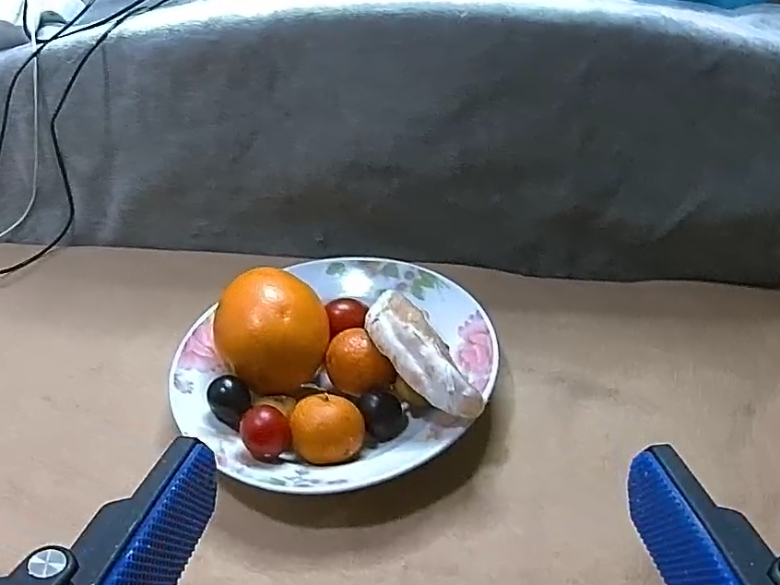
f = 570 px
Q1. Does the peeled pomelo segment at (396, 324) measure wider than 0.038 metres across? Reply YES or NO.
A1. NO

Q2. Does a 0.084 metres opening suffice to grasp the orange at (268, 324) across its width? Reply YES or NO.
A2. YES

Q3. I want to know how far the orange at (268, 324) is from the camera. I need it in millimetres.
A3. 277 millimetres, roughly.

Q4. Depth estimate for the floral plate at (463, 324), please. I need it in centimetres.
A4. Estimated at 31.8 centimetres.

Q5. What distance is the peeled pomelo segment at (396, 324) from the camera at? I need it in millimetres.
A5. That's 267 millimetres.

